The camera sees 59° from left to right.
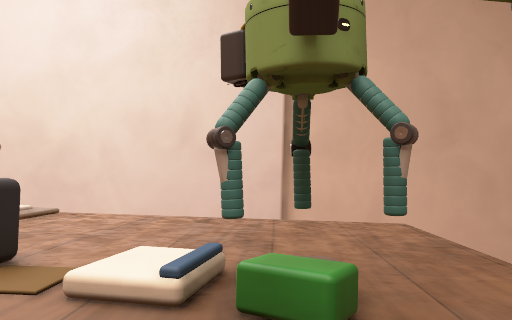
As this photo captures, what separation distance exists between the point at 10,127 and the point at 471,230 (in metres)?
3.113

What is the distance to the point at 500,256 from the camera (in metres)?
2.904

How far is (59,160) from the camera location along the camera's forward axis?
2.966 metres

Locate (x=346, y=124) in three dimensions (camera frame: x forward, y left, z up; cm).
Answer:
(297.4, -60.0, 23.5)

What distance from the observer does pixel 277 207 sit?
113.99 inches

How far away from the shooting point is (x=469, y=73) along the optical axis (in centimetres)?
295.1

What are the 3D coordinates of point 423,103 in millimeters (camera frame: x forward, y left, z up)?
(2957, -1105, 373)

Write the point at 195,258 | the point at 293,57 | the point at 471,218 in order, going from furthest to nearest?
the point at 471,218 > the point at 195,258 > the point at 293,57

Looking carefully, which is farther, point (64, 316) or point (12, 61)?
point (12, 61)

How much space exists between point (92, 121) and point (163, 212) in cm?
76.6

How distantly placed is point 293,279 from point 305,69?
13.9cm

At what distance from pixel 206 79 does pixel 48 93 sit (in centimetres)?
106.0

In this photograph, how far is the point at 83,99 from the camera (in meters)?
2.972

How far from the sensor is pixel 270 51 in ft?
0.915

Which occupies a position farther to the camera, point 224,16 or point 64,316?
point 224,16

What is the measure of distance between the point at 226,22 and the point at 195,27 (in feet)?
0.680

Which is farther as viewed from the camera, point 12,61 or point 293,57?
point 12,61

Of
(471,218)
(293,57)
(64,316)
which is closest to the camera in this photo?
(293,57)

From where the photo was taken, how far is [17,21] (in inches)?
118.46

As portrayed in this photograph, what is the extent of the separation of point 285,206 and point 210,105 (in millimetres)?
829

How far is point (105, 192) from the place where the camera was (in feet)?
9.665

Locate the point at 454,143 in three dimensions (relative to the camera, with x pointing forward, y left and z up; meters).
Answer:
(2.940, -1.302, 0.108)

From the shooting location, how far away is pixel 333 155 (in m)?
2.971
